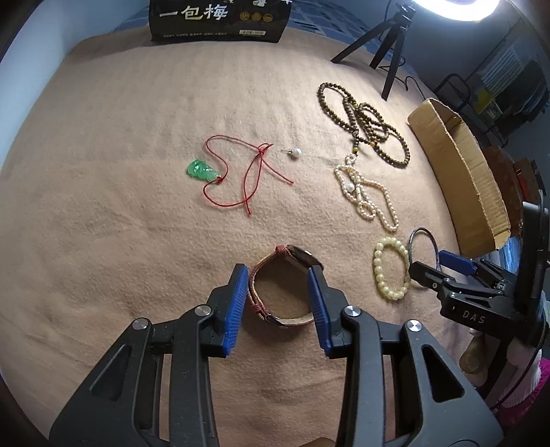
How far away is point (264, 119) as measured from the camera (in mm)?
207

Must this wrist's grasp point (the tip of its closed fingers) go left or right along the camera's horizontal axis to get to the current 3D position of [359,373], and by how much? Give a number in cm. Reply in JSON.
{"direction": "right", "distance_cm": 2.4}

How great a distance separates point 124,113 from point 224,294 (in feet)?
0.730

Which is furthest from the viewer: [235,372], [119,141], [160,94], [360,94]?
[360,94]

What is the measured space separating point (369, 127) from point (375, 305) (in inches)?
8.55

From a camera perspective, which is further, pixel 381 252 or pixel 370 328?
pixel 381 252

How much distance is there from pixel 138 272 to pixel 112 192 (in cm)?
7.4

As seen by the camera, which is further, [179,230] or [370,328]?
[179,230]

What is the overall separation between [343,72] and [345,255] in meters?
0.325

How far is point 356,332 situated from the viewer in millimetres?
63

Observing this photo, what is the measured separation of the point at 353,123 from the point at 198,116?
18.5 cm

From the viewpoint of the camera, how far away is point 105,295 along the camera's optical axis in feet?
0.378

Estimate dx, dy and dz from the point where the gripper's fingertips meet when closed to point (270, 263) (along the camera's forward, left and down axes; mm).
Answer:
(26, 4, 0)

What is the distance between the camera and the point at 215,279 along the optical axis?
144 mm

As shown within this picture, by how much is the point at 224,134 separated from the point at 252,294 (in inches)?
5.74

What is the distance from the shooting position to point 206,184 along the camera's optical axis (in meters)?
0.161

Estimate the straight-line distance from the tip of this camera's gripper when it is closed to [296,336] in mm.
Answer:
60

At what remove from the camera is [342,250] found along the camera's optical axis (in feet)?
0.576

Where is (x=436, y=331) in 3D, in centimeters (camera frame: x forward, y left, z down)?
(17.0, -19.1, 13.6)

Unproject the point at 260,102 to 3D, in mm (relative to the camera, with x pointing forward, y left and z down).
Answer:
(215, 18, -129)

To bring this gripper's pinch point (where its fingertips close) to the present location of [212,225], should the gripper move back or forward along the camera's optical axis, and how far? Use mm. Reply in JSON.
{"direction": "forward", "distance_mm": 26}

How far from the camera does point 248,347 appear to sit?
0.132 metres

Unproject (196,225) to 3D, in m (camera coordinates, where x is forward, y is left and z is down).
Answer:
(0.154, 0.060, 0.006)

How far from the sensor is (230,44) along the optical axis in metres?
0.260

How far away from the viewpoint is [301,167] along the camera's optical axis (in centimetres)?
19.6

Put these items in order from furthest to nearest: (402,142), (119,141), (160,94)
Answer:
(402,142)
(160,94)
(119,141)

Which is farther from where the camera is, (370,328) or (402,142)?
(402,142)
